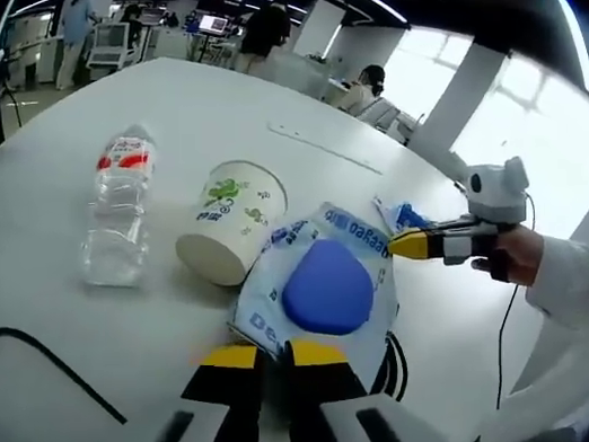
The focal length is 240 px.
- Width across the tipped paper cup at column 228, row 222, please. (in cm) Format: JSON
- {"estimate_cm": 5.5}
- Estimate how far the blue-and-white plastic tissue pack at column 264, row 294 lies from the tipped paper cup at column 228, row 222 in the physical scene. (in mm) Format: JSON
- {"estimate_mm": 50}
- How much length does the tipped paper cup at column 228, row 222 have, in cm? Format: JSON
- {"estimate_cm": 9.7}
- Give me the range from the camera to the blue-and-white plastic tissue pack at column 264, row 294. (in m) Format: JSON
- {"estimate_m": 0.146}
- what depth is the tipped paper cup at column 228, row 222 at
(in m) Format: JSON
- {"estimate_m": 0.147}
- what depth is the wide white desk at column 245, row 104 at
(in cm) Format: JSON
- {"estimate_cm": 49.6}
